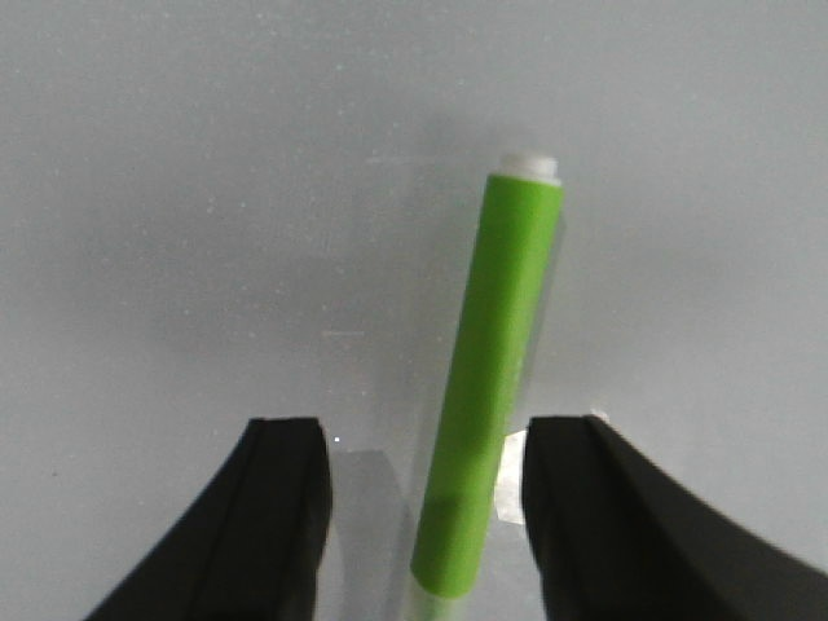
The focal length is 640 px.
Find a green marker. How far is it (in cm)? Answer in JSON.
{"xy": [522, 201], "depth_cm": 12.4}
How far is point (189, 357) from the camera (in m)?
0.151
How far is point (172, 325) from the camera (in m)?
0.150
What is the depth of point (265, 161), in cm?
14.3
